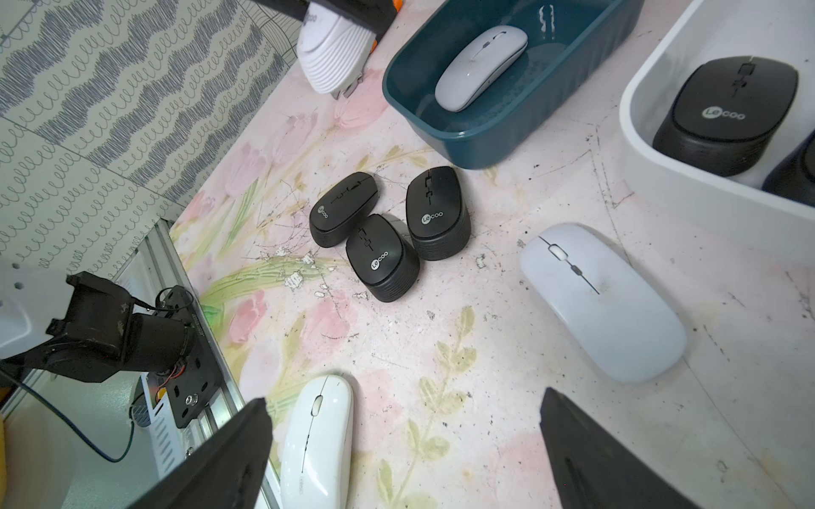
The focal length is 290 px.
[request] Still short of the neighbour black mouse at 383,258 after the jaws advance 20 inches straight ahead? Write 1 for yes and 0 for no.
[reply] 0
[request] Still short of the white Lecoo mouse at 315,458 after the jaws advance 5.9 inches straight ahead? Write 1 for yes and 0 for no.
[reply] 0
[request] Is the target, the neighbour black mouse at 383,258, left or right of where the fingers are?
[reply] Left
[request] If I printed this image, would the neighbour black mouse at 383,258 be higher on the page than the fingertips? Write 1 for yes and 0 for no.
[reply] 1
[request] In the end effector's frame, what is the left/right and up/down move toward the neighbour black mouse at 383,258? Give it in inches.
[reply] 0.8 inches left / 1.6 inches down
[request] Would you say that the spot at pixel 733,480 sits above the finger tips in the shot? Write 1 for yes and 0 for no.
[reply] 0
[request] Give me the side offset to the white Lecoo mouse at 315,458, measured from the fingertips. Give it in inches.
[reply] 2.8 inches left
